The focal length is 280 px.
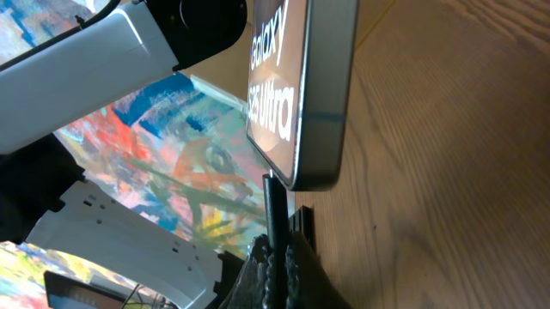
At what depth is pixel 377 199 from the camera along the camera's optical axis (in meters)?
0.392

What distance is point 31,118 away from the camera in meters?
0.224

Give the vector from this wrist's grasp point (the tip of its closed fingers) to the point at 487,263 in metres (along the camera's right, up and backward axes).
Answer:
(0.184, -0.060, -0.141)

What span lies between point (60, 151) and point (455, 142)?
43.8cm

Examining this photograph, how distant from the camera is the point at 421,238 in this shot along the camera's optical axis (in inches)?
11.92

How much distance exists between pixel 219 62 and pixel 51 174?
0.555m

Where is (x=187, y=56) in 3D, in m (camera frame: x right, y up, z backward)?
(-0.066, 0.075, -0.215)

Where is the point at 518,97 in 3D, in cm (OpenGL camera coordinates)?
(24.4, 5.5, -27.4)

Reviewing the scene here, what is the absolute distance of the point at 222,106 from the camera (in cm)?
85.3

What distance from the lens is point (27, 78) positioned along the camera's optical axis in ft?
0.697

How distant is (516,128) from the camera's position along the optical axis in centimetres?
26.3

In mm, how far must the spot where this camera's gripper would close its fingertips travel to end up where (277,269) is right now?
23

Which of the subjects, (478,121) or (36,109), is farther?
(478,121)

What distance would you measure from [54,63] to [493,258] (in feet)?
1.270

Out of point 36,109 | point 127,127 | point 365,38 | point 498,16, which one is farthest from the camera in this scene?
point 127,127

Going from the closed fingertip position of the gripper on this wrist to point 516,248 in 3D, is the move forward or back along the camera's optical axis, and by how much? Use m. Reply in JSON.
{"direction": "forward", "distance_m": 0.128}

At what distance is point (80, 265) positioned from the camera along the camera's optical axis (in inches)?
56.33

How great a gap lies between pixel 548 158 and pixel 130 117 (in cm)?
96.9

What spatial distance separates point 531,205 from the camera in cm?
22.6

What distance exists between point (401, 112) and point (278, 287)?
1.390ft

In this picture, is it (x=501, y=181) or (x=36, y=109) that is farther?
(x=501, y=181)

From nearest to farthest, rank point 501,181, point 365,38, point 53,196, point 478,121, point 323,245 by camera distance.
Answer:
1. point 501,181
2. point 53,196
3. point 478,121
4. point 323,245
5. point 365,38

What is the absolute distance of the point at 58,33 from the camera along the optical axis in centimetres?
77.3

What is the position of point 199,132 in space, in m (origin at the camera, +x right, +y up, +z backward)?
(-0.240, 0.068, -0.922)

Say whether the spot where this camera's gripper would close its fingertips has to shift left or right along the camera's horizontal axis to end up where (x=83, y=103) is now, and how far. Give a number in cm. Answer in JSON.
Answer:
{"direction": "left", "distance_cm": 15.5}

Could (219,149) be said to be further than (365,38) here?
Yes

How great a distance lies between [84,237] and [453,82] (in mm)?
467
